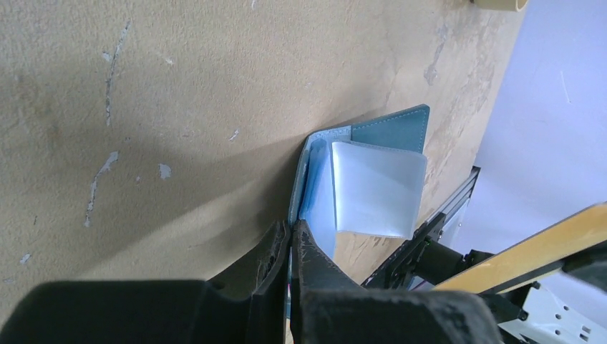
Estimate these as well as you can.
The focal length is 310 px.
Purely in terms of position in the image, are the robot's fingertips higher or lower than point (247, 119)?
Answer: lower
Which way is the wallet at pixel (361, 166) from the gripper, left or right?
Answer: right
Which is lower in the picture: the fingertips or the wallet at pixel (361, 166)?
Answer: the fingertips
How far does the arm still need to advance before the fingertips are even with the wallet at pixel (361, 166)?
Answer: 5.1 centimetres
